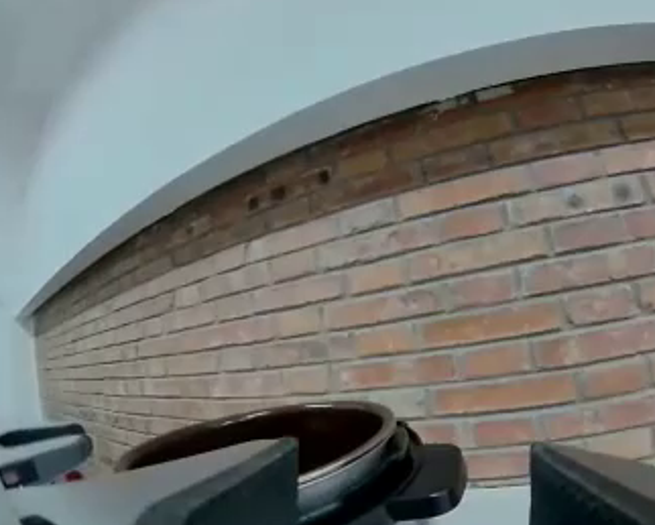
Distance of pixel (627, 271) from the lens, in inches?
12.7in
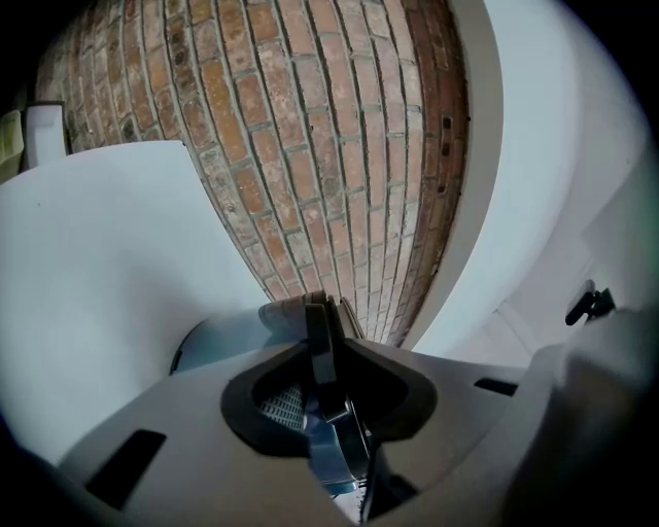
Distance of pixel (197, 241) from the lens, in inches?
9.2in
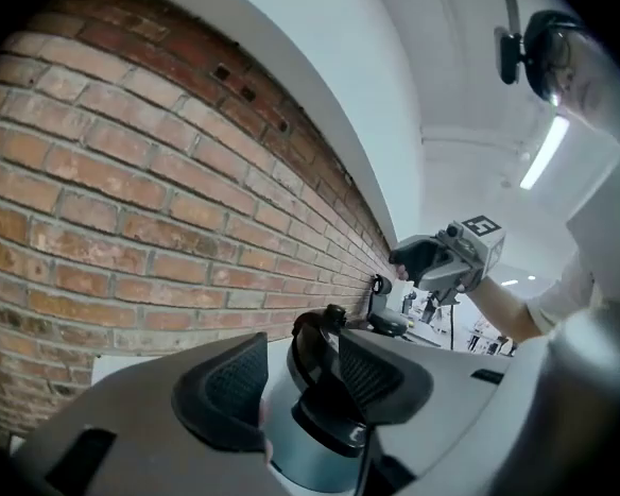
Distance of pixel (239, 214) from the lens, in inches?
13.1in
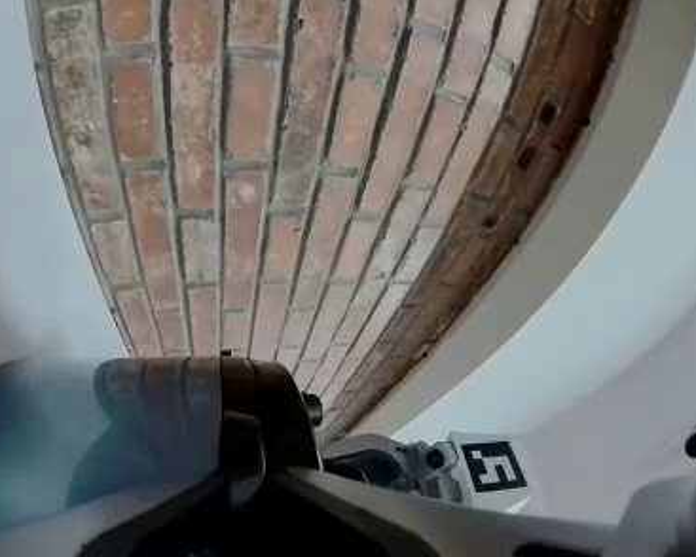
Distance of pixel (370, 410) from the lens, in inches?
36.6in
